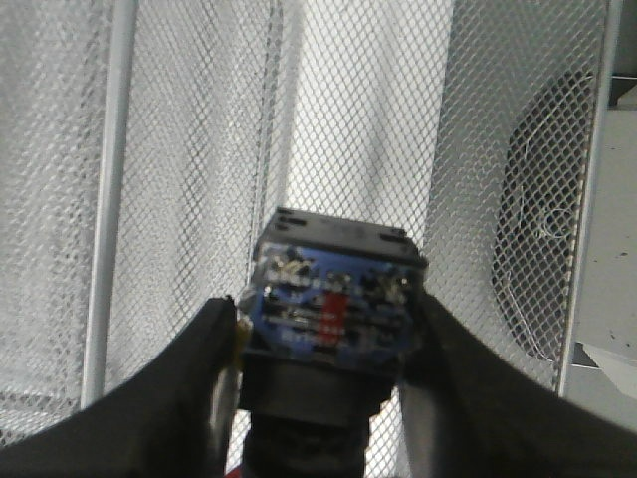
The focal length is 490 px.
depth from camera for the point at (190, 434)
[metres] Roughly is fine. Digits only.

0.08

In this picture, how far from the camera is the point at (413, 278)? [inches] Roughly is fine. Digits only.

4

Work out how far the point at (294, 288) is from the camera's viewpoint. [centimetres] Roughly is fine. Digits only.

10

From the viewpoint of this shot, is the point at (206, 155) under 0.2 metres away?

No.

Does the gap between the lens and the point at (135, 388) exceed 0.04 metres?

Yes.

